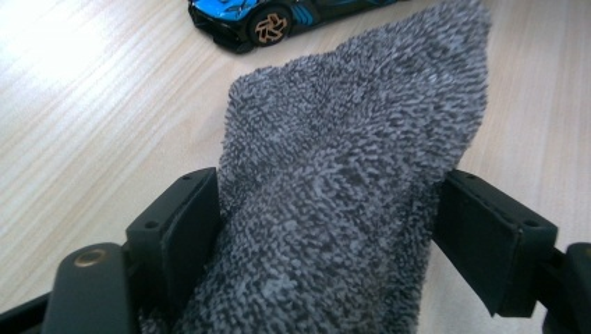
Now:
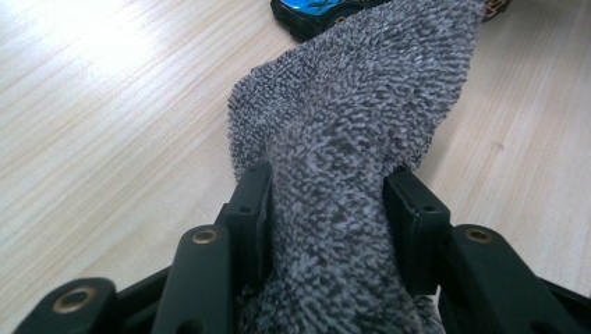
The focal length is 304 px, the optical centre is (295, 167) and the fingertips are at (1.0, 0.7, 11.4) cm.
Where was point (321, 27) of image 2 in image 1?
[244, 33]
